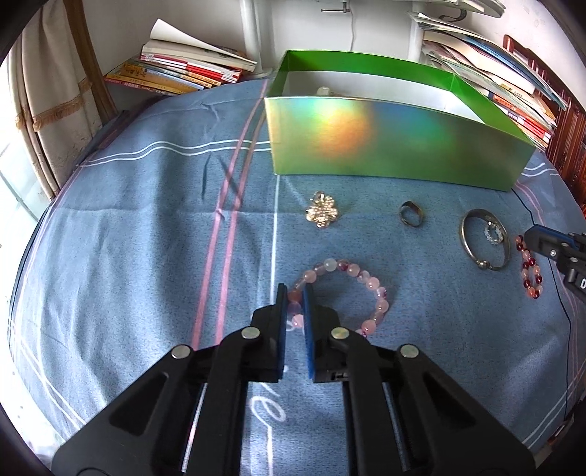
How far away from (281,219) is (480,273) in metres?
0.16

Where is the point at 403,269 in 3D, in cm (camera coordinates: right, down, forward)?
(7.3, 2.5, 13.6)

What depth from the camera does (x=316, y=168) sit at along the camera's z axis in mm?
181

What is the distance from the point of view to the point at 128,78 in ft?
0.92

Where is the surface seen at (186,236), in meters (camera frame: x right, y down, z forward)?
(-0.082, 0.003, 0.159)

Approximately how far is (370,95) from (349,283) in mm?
298

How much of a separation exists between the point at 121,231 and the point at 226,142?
145 mm

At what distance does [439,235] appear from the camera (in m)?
0.15

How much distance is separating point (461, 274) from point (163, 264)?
0.714 feet

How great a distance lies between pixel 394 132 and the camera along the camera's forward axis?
14.3 centimetres

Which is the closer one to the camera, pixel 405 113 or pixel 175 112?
pixel 405 113

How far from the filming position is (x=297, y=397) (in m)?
0.10

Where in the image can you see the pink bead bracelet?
(352, 289)

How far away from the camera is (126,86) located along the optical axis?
12.17 inches

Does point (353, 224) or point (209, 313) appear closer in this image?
point (209, 313)

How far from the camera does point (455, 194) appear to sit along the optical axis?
0.562 feet

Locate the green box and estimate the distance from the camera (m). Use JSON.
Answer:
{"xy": [385, 139], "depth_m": 0.150}

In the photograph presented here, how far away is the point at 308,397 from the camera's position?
9.6cm
